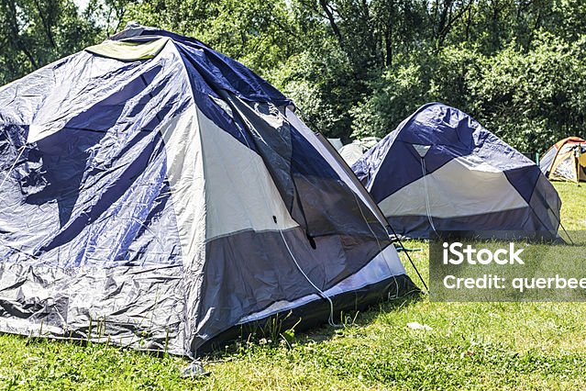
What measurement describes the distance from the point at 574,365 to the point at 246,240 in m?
2.31

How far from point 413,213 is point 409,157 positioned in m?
0.73

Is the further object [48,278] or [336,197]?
[336,197]

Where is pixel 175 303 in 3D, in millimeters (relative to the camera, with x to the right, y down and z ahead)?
(-746, 685, 4457)

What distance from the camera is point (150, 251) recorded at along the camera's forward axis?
15.4ft

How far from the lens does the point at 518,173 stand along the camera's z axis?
331 inches

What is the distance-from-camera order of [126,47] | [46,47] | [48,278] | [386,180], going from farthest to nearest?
[46,47] > [386,180] > [126,47] > [48,278]

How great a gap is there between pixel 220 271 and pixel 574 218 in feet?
27.2

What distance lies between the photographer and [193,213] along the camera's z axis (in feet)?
15.4

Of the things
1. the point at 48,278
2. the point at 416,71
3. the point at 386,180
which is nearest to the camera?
the point at 48,278

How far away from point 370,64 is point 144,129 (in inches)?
815

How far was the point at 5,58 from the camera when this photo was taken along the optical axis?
3609 centimetres

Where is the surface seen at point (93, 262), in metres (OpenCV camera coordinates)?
(-1.35, 0.46, 4.78)

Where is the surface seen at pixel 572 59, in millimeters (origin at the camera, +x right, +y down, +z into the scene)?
(9383, -4564, 22124)

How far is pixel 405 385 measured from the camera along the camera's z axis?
3.95 m

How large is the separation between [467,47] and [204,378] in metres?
22.4

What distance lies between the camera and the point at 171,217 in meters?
4.76

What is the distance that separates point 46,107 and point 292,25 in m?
22.4

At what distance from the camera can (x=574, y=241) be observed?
28.1 ft

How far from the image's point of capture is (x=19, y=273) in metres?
4.93

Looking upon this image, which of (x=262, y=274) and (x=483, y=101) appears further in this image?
(x=483, y=101)

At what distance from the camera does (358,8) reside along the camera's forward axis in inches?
957

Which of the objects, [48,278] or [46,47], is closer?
[48,278]
